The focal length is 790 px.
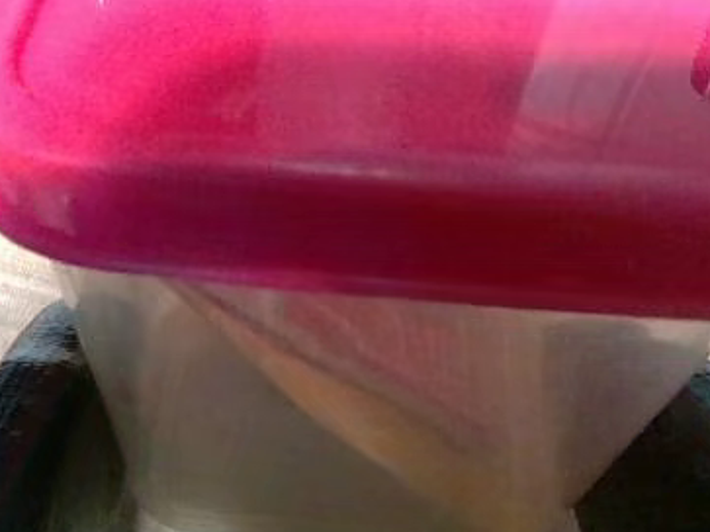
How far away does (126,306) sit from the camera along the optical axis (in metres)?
0.061

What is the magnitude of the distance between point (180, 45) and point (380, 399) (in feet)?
0.106

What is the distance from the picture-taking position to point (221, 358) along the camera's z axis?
2.53 inches

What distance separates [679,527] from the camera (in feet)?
0.235

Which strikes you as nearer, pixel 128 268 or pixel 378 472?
pixel 128 268

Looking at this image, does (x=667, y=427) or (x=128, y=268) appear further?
(x=667, y=427)

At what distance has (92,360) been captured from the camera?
0.067 metres

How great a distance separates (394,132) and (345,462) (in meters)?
0.035

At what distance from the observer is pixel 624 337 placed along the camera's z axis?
0.062 m

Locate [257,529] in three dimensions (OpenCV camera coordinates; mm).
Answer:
(-11, 29, 89)

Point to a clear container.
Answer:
(345, 433)

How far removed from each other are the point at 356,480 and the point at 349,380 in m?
0.018

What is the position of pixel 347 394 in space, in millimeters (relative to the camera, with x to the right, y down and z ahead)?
(-1, 11, 66)

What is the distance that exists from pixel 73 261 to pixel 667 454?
0.054 metres

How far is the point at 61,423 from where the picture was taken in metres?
0.066

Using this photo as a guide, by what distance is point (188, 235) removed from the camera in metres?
0.052

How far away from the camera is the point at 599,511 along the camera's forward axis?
0.271 ft
